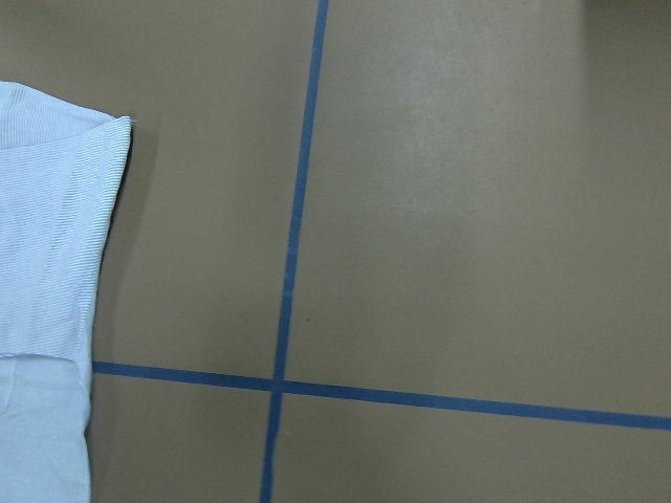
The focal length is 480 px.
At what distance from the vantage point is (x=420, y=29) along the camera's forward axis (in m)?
0.466

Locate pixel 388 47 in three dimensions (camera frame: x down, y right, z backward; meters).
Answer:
(-0.194, 0.049, -0.465)

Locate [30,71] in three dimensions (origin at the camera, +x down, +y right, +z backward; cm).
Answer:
(-18.1, -31.0, -48.9)

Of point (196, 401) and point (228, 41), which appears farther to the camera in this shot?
point (228, 41)

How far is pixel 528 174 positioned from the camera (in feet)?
1.410

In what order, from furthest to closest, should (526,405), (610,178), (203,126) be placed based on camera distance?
(203,126) > (610,178) > (526,405)

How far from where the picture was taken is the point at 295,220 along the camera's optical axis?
0.437 m

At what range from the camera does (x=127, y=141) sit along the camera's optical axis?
0.448 meters

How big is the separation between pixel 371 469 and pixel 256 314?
15.9cm

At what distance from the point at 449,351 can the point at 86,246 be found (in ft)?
1.081

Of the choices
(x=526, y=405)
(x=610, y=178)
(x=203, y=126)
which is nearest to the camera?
(x=526, y=405)

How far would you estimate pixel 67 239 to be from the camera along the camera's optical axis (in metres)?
0.442

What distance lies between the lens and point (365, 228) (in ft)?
1.413

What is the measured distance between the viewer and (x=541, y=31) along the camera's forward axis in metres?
0.457

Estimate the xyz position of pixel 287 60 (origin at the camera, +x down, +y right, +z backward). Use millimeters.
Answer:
(-184, -48, -470)

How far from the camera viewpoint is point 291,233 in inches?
17.12

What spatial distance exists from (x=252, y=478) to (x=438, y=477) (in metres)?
0.151

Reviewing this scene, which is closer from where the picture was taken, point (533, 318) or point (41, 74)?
point (533, 318)

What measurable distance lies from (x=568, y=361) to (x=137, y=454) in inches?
14.38

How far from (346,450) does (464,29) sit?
1.301ft

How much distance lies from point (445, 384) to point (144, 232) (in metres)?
0.299

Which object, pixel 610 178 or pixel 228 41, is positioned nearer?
pixel 610 178

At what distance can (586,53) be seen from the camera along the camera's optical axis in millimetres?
449
